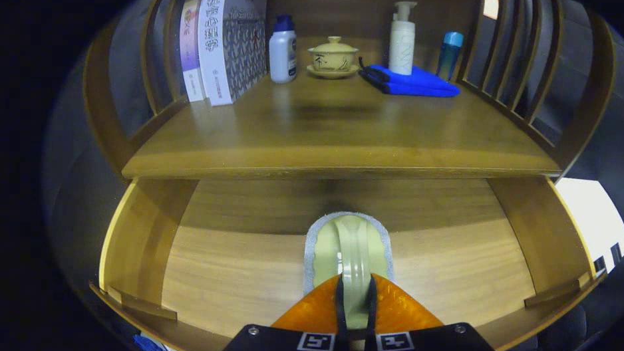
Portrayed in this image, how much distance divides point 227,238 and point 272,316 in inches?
4.72

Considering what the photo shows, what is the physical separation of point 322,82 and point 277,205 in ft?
0.715

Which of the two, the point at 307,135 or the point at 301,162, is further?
the point at 307,135

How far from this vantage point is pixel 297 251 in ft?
0.754

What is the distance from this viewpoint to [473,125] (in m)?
0.210

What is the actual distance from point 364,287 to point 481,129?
24.5 centimetres

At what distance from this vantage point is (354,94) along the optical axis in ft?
0.881

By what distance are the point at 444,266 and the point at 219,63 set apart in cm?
38.4

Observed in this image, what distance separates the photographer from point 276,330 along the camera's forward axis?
0.212ft

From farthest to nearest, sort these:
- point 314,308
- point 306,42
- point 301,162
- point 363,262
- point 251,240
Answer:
point 306,42, point 251,240, point 301,162, point 363,262, point 314,308

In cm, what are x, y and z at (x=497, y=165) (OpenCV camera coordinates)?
(17.1, -1.4, 15.0)

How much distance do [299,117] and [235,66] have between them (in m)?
0.138

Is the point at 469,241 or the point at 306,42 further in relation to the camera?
the point at 306,42

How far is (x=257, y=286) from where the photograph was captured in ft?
0.651

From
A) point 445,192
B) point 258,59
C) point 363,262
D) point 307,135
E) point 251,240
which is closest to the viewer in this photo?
point 363,262

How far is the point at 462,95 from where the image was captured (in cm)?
30.2

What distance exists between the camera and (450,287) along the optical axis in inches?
6.87

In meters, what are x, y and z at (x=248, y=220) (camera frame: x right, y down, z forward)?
(-0.083, 0.063, 0.265)

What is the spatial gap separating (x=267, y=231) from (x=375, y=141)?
0.558 feet

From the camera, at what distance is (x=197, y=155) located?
17.9 cm

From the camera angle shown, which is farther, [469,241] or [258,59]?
[258,59]

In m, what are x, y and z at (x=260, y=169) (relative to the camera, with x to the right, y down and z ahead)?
(-0.039, -0.005, 0.159)

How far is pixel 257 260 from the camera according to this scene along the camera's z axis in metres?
0.223
